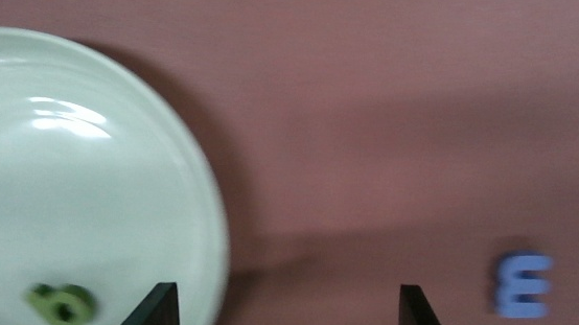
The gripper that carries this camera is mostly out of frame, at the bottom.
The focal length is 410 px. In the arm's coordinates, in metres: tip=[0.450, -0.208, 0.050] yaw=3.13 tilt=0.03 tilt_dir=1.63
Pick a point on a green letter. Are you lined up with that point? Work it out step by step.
Green letter: at (62, 305)
Where the gripper would land: (294, 257)
Error right in the image ≈ -0.128 m
Error up in the image ≈ -0.021 m
Image right, in the arm's axes = (cos(yaw), sin(yaw)) = (cos(3.13), sin(3.13)) = (-1.000, 0.012)
Image up, in the arm's axes = (-sin(yaw), cos(yaw)) = (-0.012, -1.000)
Move = error right × image right + error up × image up = -0.128 × (-1.000, 0.012) + (-0.021) × (-0.012, -1.000) = (0.128, 0.019) m
Goal = tip + move = (0.450, -0.208) + (0.128, 0.019) = (0.578, -0.189) m
Distance to move = √(0.128² + 0.019²) = 0.129 m
Lined up (within 0.02 m)? 0.129 ≥ 0.02, so no
